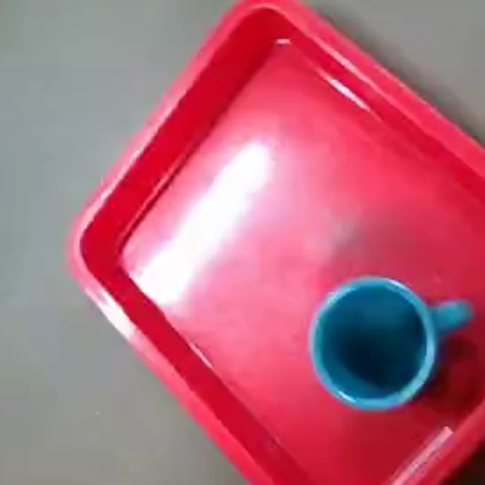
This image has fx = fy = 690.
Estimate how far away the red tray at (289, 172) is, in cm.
46.6
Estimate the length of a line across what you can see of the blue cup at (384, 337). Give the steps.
True size ≈ 7.6 cm
Edge pixels: (326, 298), (433, 371)
Size in the image = √((433 − 326)² + (371 − 298)²) = 130 px
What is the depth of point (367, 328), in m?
0.449
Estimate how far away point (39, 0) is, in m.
0.592
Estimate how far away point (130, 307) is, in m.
0.518
